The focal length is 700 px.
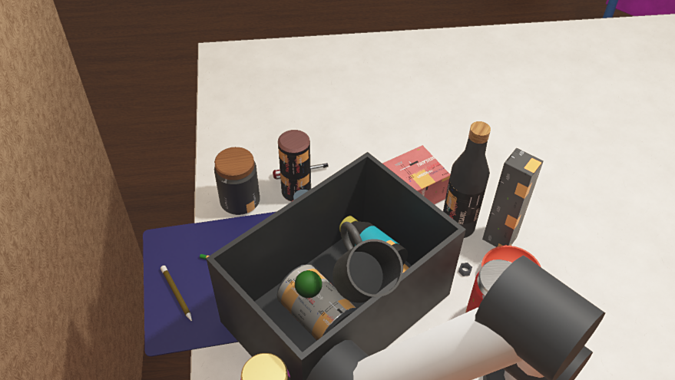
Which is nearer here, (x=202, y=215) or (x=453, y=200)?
(x=453, y=200)

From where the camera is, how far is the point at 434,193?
3.923ft

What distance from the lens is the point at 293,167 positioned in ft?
3.785

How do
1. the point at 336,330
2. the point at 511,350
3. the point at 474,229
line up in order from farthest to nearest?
the point at 474,229 → the point at 336,330 → the point at 511,350

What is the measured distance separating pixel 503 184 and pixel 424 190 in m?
0.152

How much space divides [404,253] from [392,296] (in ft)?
0.380

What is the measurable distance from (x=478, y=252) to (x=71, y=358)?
0.800 m

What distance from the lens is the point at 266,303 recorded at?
3.566 ft

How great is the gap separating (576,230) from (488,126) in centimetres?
30.0

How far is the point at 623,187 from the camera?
1.258 metres

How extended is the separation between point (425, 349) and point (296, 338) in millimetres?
313

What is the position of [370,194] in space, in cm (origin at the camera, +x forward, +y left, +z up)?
(111.9, -5.3, -0.7)

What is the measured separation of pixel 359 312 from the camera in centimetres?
88.7

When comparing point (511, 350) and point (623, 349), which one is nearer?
point (511, 350)

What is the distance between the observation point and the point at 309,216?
1.052 m

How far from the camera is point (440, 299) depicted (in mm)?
1085

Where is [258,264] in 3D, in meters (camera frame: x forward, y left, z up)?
(1.030, 0.117, -0.110)

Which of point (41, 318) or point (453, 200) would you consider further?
point (41, 318)

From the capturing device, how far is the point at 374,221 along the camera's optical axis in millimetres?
1156

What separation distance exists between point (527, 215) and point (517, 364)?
0.388m

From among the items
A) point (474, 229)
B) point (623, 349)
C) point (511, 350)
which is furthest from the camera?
point (474, 229)

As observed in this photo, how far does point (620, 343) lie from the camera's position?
1055 mm

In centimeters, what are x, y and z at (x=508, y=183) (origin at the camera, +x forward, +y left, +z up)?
(105.5, -25.9, 0.9)
